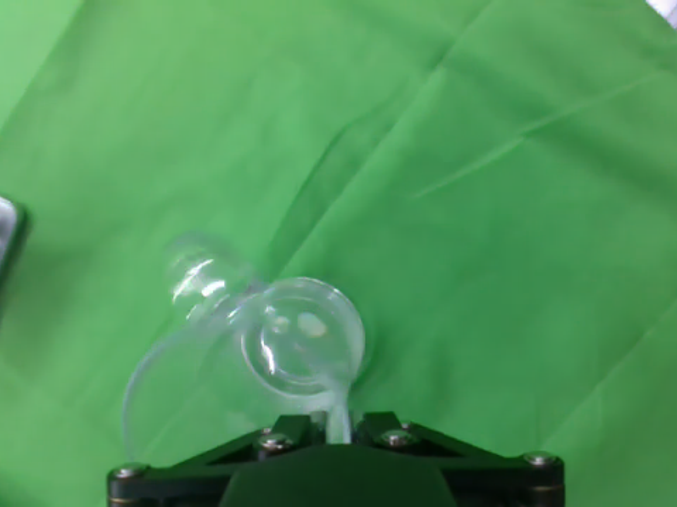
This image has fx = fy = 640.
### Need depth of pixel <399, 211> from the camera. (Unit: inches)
13.9 in

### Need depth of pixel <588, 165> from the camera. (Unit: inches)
13.2 in

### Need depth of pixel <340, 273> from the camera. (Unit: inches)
14.3 in

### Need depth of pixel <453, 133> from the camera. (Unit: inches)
13.5 in

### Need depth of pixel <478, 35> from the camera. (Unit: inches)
13.1 in

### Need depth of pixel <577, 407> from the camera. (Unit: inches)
14.1 in

